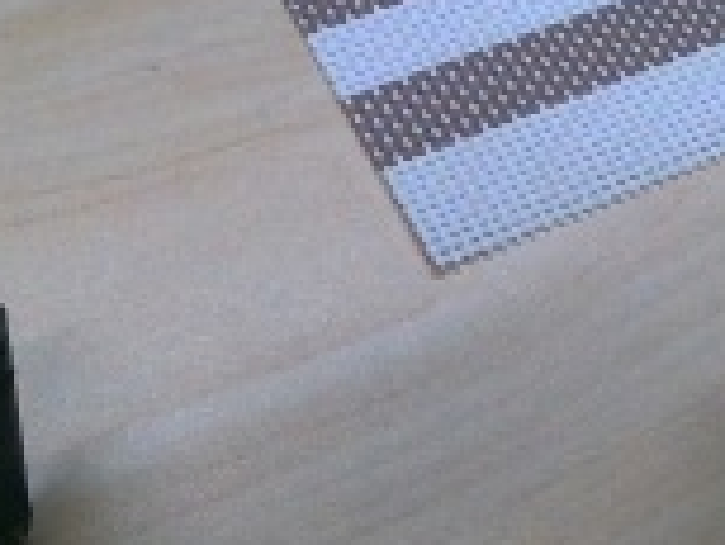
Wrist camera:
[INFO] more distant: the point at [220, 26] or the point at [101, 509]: the point at [220, 26]
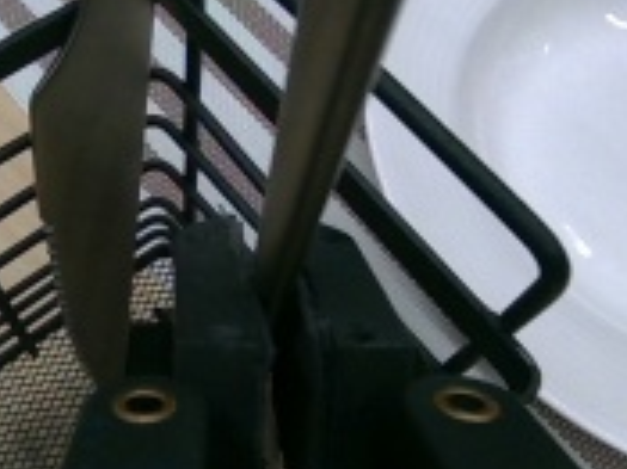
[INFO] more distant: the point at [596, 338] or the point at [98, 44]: the point at [596, 338]
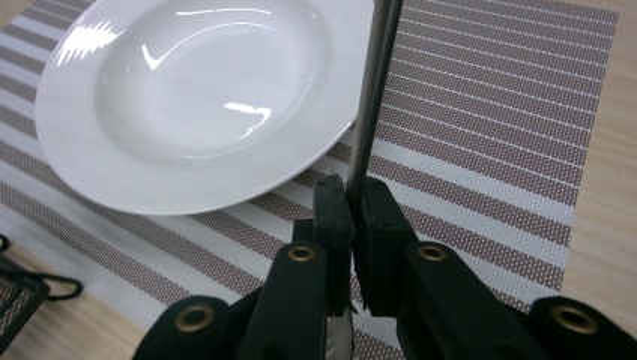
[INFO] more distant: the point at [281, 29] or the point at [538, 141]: the point at [281, 29]
